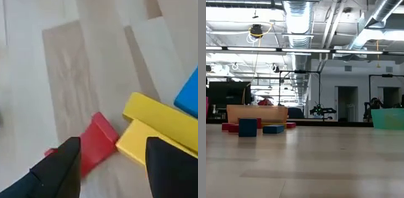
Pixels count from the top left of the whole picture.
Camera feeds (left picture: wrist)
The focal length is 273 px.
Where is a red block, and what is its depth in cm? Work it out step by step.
Pixel: (97, 143)
Opposite edges: (83, 133), (103, 160)
Apparent size = √((103 − 83)² + (160 − 133)²) = 34 px
Physical size ≈ 3.0 cm
Distance = focal length × physical size / apparent size = 273 × 3.0 / 34 = 24.1 cm
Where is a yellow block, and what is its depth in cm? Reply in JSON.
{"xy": [167, 122], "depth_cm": 23.2}
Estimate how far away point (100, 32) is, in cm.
29.5
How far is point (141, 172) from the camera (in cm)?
23.7
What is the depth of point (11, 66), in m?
0.303
